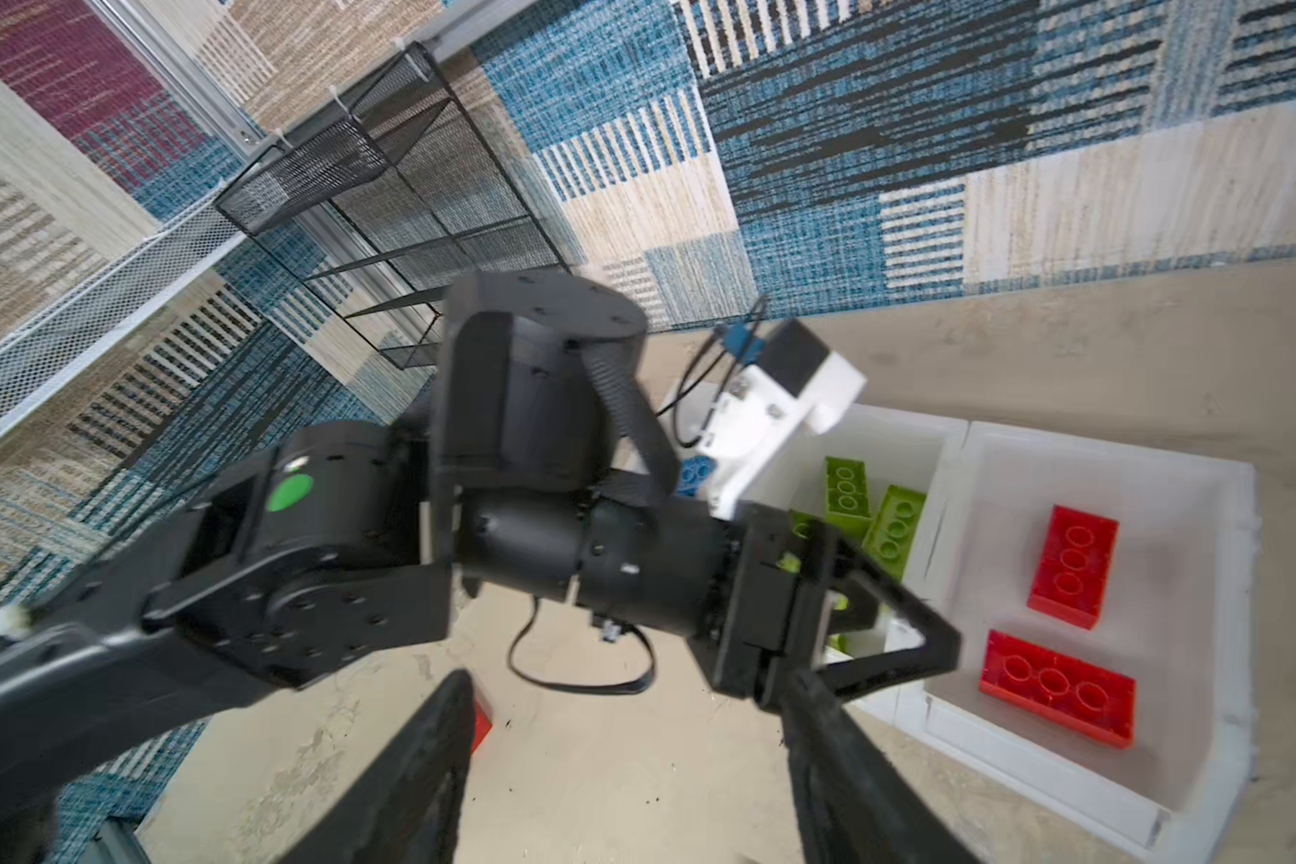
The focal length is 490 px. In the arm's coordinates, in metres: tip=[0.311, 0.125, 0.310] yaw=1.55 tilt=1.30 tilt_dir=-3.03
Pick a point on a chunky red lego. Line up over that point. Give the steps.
Chunky red lego: pixel (1063, 688)
Going straight down, the gripper lands: below the picture
Offset right in the picture ~ 0.140 m
Offset up in the picture ~ 0.064 m
Picture right, in the arm's axes = (cos(yaw), sin(yaw)) = (cos(1.55), sin(1.55)) = (0.021, 1.000)
Picture up, in the arm's axes = (-sin(yaw), cos(yaw)) = (-1.000, 0.021)
Move = offset right * picture right + offset up * picture up = 0.140 * (0.021, 1.000) + 0.064 * (-1.000, 0.021) = (-0.061, 0.141) m
Target = tip + move = (0.311, 0.125) + (-0.061, 0.141) = (0.250, 0.266) m
Length of the move = sqrt((-0.061)**2 + 0.141**2) = 0.154 m
Lined up to begin with (within 0.02 m)? 0.154 >= 0.02, so no
